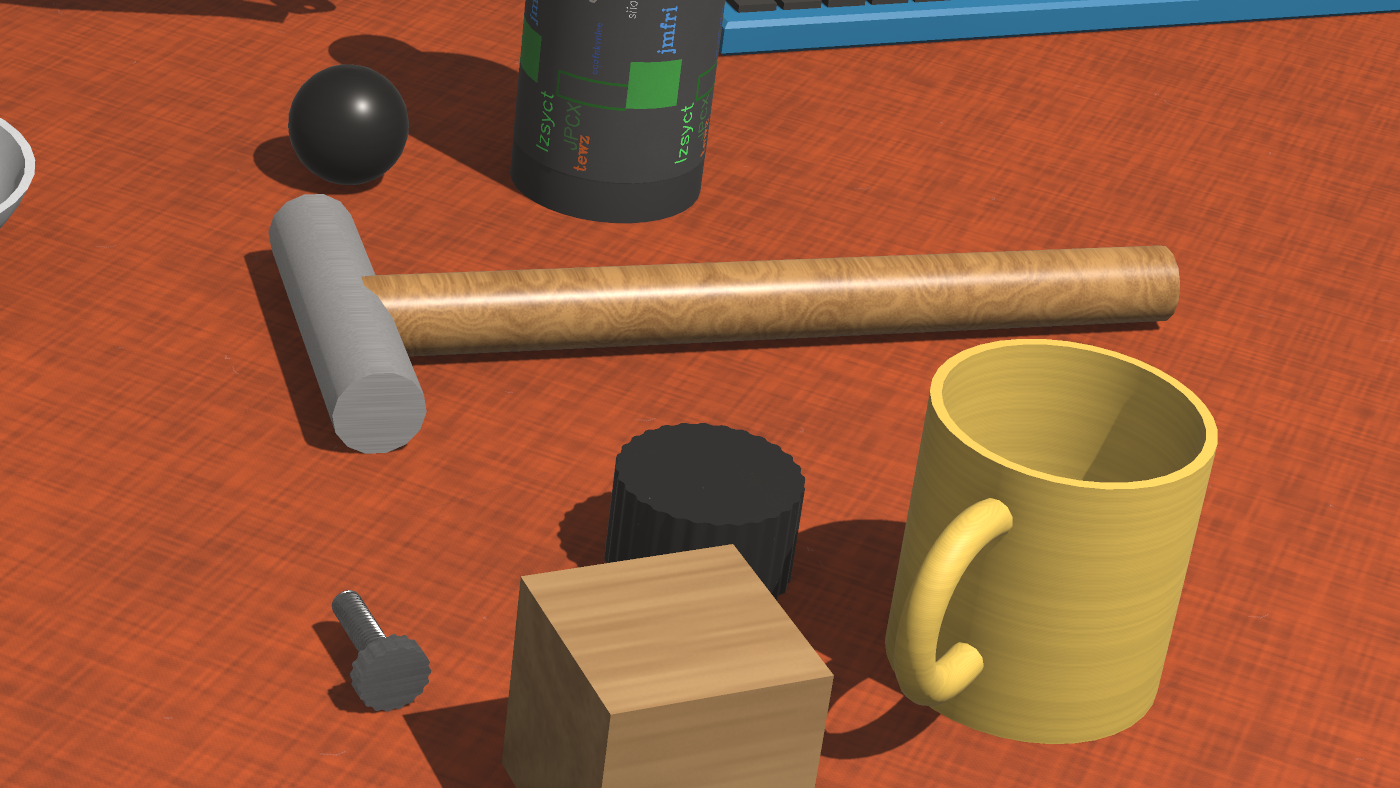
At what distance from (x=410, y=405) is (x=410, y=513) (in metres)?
0.036

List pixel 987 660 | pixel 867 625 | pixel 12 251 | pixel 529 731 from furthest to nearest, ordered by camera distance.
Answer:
pixel 12 251 > pixel 867 625 > pixel 987 660 > pixel 529 731

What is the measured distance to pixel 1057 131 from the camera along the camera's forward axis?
1.052 metres

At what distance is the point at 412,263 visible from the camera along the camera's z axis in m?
0.906

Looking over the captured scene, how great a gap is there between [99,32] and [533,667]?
453 mm

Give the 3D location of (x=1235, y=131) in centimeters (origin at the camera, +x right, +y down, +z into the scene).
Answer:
(20.2, -9.9, 107.1)

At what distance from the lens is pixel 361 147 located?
92.5cm

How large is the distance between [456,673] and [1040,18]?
0.501m

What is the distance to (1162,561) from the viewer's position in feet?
2.313

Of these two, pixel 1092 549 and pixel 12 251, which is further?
pixel 12 251

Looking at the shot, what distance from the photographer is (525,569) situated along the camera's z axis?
764 millimetres

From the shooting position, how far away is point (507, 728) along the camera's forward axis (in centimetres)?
68.4

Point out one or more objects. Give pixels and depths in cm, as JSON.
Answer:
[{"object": "mug", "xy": [1047, 544], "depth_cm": 69.3}, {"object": "bolt", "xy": [380, 657], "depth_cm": 69.3}]

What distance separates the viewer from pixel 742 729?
64.0cm

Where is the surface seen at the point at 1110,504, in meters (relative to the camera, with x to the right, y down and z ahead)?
(0.099, 0.027, 0.687)

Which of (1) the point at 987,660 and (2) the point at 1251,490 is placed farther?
(2) the point at 1251,490

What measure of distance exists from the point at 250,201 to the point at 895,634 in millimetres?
301

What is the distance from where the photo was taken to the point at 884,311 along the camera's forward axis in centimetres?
88.4
